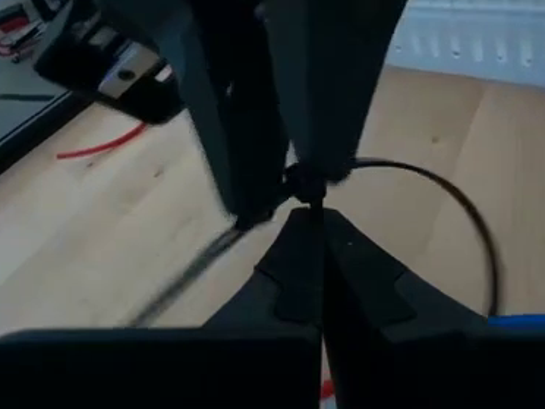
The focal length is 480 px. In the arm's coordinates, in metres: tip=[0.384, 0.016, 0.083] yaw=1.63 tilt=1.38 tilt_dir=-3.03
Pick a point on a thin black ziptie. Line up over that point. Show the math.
Thin black ziptie: at (479, 226)
Going straight down, the gripper lands at: (324, 232)
Error right in the picture ≈ 0.058 m
Error up in the picture ≈ 0.073 m
Picture right, in the arm's axes = (cos(yaw), sin(yaw)) = (cos(1.63), sin(1.63)) = (-0.059, 0.998)
Picture up, in the arm's axes = (-sin(yaw), cos(yaw)) = (-0.998, -0.059)
Move = error right * picture right + error up * picture up = 0.058 * (-0.059, 0.998) + 0.073 * (-0.998, -0.059) = (-0.076, 0.054) m
Goal = tip + move = (0.384, 0.016) + (-0.076, 0.054) = (0.308, 0.070) m
Length of the move = sqrt((-0.076)^2 + 0.054^2) = 0.093 m
Lined up before moving (within 0.02 m)? 0.093 >= 0.02, so no
